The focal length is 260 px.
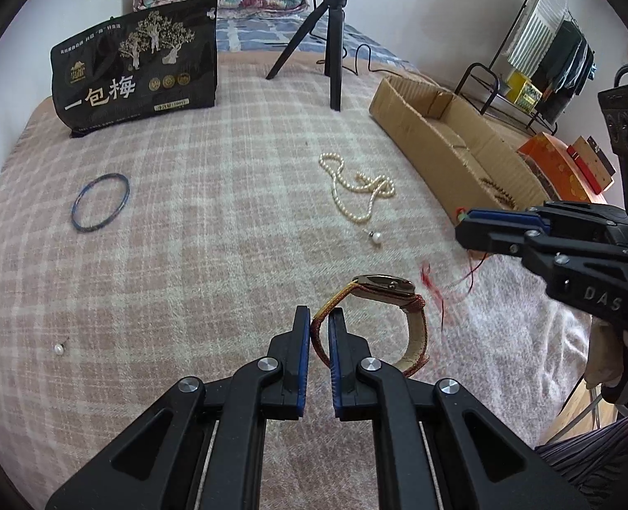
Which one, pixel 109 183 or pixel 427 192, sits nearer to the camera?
pixel 109 183

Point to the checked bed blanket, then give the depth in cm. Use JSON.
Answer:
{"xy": [191, 245], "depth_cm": 17.6}

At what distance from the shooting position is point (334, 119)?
29.4cm

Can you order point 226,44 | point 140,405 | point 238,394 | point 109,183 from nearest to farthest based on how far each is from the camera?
1. point 238,394
2. point 140,405
3. point 109,183
4. point 226,44

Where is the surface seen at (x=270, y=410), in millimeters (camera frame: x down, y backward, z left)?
(47, -66, 13)

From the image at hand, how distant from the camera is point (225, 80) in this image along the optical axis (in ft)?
1.00

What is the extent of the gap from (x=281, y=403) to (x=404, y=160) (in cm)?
28.7

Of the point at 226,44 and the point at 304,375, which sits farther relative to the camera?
the point at 226,44

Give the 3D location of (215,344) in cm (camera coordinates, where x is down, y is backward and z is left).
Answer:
(5.8, -14.8, 6.4)

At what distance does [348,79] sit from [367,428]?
1.617 feet

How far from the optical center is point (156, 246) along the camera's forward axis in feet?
0.56

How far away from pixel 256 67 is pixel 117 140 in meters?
0.27

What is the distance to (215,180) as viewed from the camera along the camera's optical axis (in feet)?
0.69

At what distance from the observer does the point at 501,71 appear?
1.21 metres

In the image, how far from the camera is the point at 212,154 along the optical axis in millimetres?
225

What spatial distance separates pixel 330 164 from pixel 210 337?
0.20 m

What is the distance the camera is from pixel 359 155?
0.26m

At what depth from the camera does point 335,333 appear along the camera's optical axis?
0.10 metres
